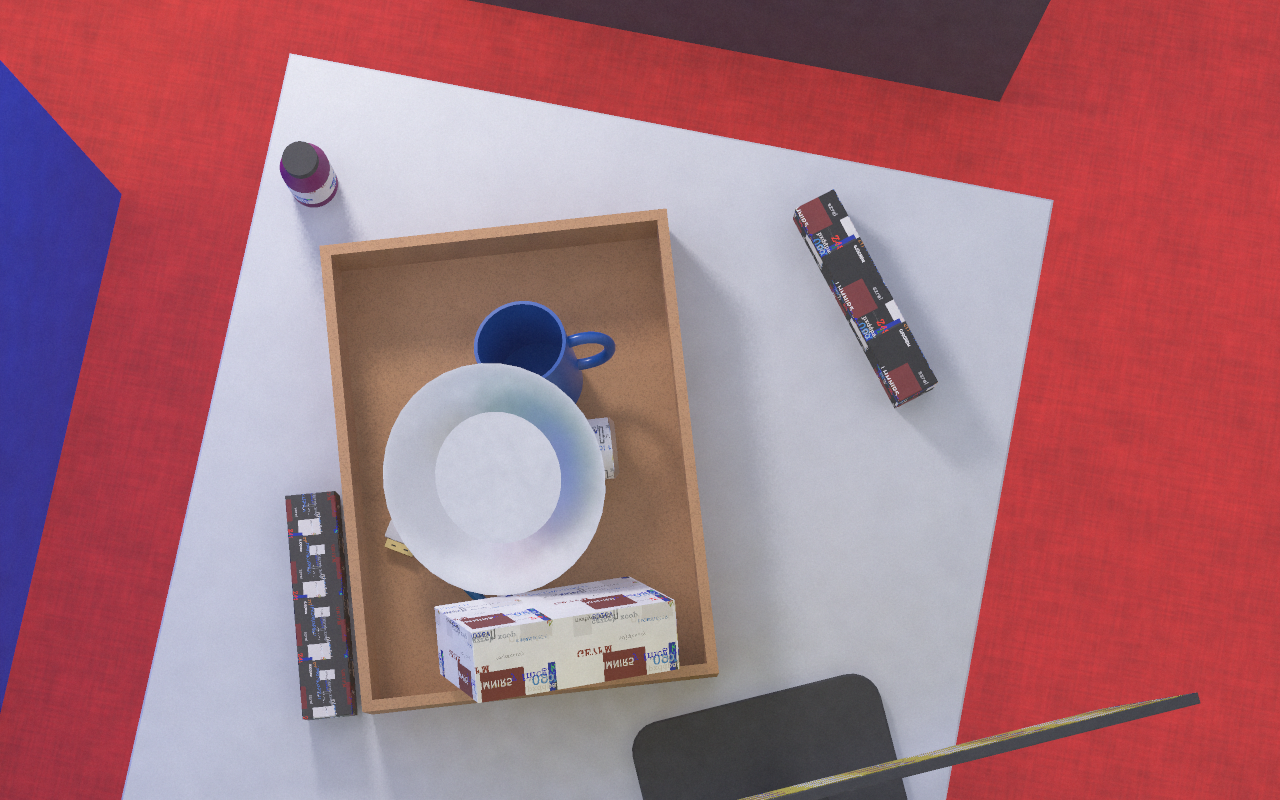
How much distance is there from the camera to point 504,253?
2283 mm

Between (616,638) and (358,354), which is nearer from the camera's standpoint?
(616,638)

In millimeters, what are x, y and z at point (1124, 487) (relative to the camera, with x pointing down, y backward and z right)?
(107, -3150, 592)

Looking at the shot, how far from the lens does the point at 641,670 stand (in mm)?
2124

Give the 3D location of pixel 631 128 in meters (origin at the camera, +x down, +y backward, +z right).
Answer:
(-0.243, -2.304, -0.008)

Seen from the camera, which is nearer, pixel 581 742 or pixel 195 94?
pixel 581 742

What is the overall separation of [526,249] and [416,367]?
0.14 metres

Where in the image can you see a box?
(321, 605)

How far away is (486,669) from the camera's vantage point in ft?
6.81

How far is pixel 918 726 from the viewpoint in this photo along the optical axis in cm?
222.4

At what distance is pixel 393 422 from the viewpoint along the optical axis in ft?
7.42

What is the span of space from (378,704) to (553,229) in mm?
430

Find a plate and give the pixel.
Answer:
[494,479]

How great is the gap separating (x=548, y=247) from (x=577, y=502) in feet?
0.83

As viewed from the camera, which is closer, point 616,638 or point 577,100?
point 616,638

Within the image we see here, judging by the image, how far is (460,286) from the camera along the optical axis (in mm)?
2281

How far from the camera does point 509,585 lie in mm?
2177

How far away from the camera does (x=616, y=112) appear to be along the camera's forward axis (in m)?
3.22

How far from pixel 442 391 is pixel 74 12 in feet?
4.25
